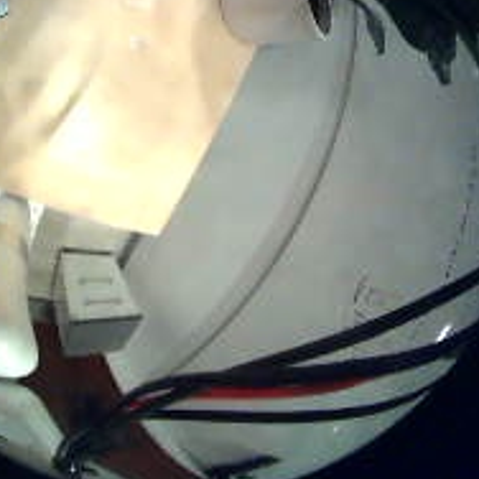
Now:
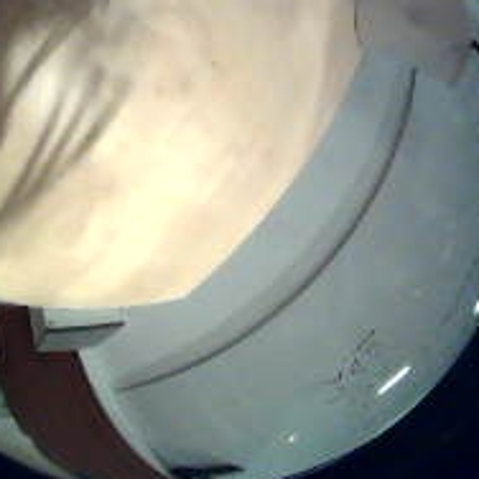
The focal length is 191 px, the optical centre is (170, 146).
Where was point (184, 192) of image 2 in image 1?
[126, 134]
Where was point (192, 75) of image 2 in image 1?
[115, 90]
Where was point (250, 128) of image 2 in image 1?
[151, 104]
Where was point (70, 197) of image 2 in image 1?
[83, 134]
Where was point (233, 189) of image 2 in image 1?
[155, 135]
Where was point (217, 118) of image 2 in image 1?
[131, 102]
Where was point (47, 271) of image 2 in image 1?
[73, 175]
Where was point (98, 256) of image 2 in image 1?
[95, 166]
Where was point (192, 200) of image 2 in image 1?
[132, 138]
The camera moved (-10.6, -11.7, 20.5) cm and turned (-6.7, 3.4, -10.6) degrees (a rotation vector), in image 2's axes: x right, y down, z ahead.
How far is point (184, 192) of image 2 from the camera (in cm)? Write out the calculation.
In image 1: (126, 134)
Lens distortion: small
With the camera's turn undone = (126, 134) rotated by (6.7, -3.4, 10.6) degrees = (118, 102)
Disparity in y = 102 - 192 = -90 px
Pixels from centre = 102 - 146 = -44 px
Depth = (focal length * move down - pixels from centre * move ahead) / disparity = (191 * (-11.7) - (-44) * 20.5) / (-90) = (-2234.7 - (-902)) / (-90) = -1332.7 / (-90) = 14.8 cm
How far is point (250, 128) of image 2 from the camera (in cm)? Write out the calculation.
In image 1: (151, 104)
Lens distortion: small
With the camera's turn undone = (151, 104) rotated by (6.7, -3.4, 10.6) degrees = (149, 76)
Disparity in x = 149 - 250 = -101 px
Pixels from centre = 149 - 170 = -21 px
Depth = (focal length * move right - pixels from centre * move ahead) / disparity = (191 * (-10.6) - (-21) * 20.5) / (-101) = (-2024.6 - (-430.5)) / (-101) = -1594.1 / (-101) = 15.8 cm
